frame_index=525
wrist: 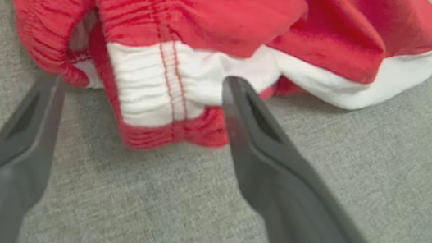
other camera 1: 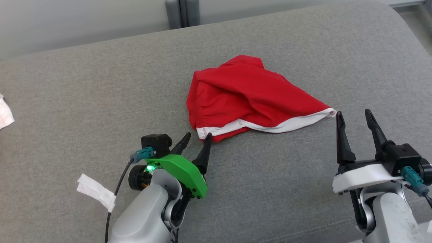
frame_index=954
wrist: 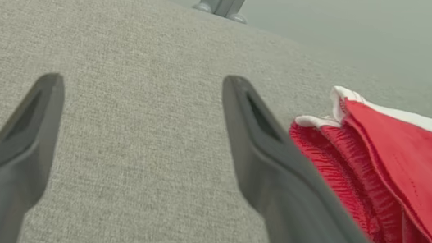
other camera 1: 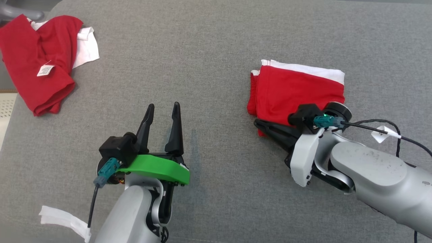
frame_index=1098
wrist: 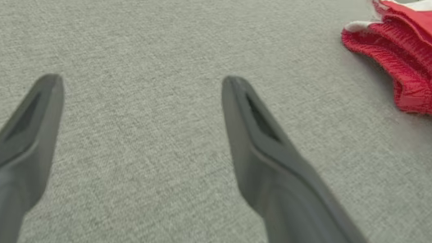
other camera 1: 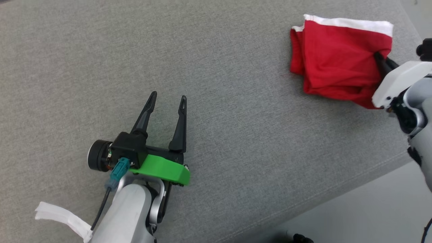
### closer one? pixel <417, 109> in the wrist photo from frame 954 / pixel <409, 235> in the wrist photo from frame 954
pixel <409, 235> in the wrist photo from frame 954

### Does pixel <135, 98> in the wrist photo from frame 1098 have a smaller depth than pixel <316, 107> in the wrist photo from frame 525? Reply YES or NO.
YES

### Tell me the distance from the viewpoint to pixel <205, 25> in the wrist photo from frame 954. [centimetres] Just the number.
38.3

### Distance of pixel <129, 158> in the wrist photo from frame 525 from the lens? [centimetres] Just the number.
14.5

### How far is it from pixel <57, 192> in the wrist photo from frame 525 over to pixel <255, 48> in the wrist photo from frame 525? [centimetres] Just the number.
7.8

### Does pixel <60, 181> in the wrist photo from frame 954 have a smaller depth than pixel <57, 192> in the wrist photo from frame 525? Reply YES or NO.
NO

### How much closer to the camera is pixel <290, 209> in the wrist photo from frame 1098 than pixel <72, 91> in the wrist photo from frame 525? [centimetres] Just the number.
6.3

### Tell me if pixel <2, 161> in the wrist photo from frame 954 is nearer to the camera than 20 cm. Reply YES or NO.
YES

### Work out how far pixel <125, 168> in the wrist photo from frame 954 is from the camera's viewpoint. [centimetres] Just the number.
21.3

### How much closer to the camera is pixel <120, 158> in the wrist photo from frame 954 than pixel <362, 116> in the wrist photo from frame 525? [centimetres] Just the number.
3.8

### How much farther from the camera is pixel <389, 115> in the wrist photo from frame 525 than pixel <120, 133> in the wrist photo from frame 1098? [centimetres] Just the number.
9.7

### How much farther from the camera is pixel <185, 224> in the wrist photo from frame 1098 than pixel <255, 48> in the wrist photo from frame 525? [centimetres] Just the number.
2.9

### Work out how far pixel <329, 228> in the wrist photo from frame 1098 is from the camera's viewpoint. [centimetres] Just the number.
7.3

